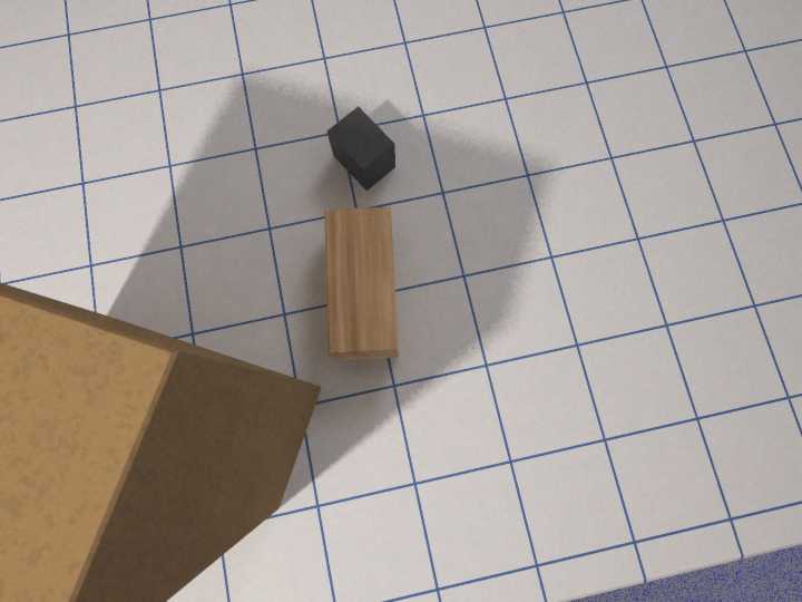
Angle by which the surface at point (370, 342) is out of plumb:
90 degrees
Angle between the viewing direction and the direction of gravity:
12 degrees
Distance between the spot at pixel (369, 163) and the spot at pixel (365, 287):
7.1 cm
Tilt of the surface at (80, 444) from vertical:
90 degrees
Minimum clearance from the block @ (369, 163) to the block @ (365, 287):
2.3 cm
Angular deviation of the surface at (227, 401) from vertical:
0 degrees
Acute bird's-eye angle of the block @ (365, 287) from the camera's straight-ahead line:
2 degrees
